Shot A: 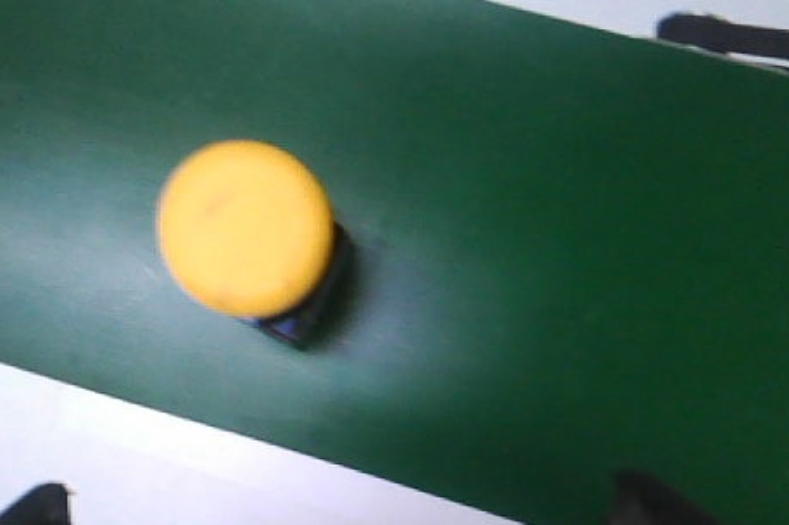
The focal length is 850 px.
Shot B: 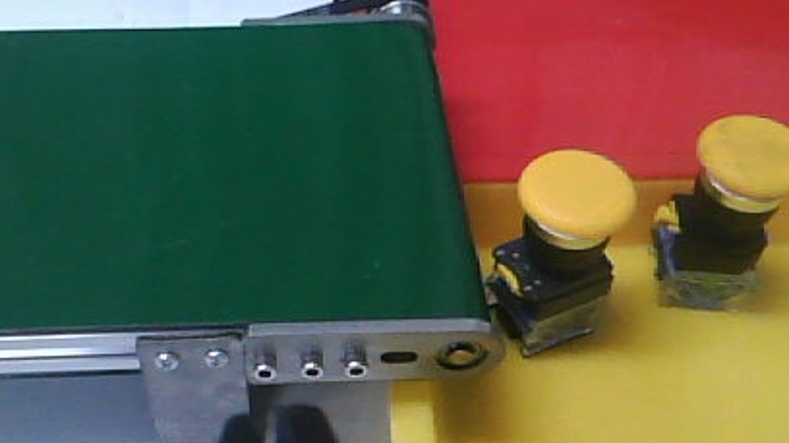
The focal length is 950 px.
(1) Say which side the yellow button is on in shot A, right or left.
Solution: left
